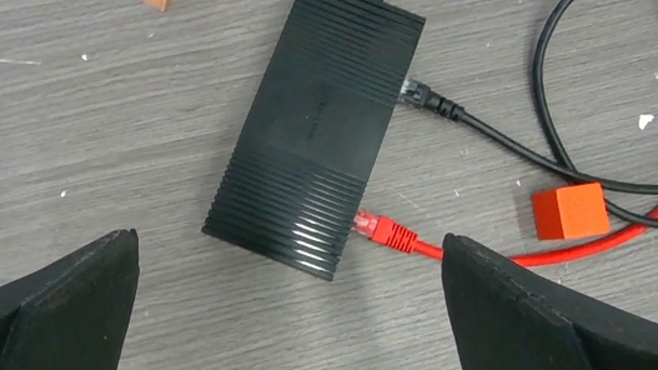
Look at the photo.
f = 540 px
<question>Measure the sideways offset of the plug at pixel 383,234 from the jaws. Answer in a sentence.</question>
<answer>The left/right displacement of the plug at pixel 383,234 relative to the tool tip is 4.4 cm to the right.</answer>
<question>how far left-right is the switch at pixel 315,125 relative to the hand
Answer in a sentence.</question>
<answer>Compared with the fingertips, the switch at pixel 315,125 sits off to the side by 1.1 cm to the right.</answer>
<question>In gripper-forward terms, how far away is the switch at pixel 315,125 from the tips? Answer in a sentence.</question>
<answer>Measured along the approach axis, the fingertips are short of the switch at pixel 315,125 by 10.4 cm.</answer>
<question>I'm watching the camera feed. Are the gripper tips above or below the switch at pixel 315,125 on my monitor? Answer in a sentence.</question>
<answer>The gripper tips appear below the switch at pixel 315,125 in the camera image.</answer>
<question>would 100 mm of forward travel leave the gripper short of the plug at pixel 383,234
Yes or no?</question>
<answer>No</answer>
